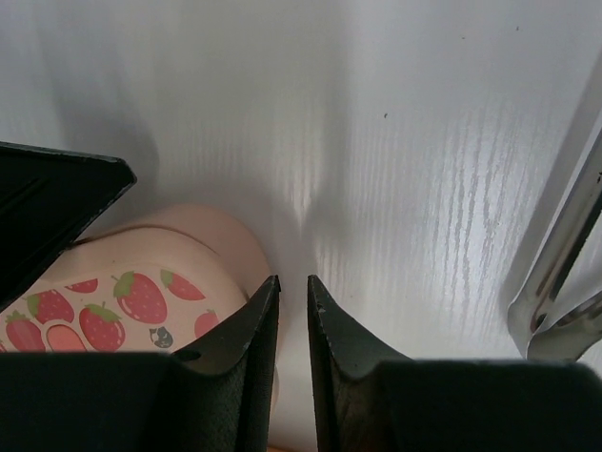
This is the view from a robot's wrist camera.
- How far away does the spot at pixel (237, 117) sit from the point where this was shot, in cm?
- 17.0 centimetres
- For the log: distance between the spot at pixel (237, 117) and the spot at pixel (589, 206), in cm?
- 14.6 centimetres
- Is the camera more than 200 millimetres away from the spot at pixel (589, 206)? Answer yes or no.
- No
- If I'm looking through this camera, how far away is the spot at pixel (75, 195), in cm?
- 14.9 centimetres
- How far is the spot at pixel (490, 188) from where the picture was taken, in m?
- 0.159 metres
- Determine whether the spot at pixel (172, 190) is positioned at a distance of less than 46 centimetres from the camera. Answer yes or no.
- Yes
